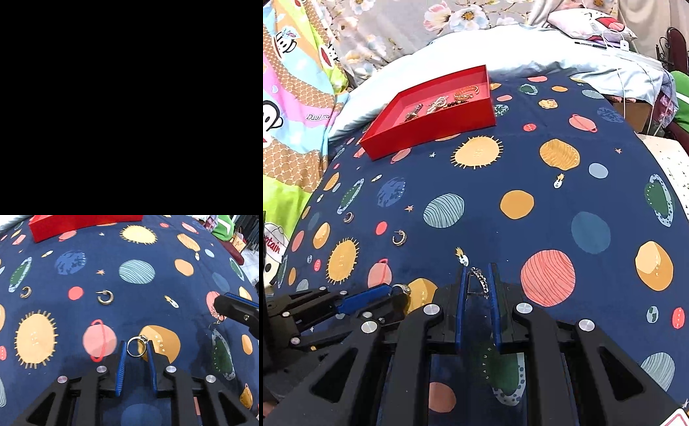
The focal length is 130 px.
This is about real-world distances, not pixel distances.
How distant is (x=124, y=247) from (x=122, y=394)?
20.5 centimetres

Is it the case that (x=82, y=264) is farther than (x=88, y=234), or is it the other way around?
(x=88, y=234)

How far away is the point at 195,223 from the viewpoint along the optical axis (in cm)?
27.9

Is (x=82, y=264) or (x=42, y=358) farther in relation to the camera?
(x=82, y=264)

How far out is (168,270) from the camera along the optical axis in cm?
17.8

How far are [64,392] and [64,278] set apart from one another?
5.83 inches

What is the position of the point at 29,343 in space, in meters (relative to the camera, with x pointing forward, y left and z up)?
(0.121, 0.120, -0.030)

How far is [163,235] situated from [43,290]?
0.235 meters

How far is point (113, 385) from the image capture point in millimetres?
71

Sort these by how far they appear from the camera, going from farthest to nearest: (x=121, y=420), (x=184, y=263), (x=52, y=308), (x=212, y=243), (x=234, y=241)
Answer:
(x=234, y=241)
(x=212, y=243)
(x=184, y=263)
(x=52, y=308)
(x=121, y=420)

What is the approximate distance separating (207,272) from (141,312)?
0.149 m

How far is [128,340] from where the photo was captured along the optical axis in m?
0.137

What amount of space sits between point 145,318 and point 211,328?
3.60 inches

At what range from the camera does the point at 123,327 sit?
141 mm

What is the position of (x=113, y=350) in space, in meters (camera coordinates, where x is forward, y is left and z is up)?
(0.131, 0.016, -0.031)

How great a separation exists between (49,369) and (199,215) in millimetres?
770

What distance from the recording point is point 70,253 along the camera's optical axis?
174 mm

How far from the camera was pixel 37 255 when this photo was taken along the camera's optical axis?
0.558ft

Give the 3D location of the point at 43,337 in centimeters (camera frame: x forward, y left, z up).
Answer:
(12.6, 10.0, -2.1)

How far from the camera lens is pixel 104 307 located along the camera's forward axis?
147 mm

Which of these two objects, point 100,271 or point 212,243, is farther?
point 212,243

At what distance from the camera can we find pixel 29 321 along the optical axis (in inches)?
5.12

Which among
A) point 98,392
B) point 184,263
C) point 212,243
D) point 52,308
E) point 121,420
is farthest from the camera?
point 212,243
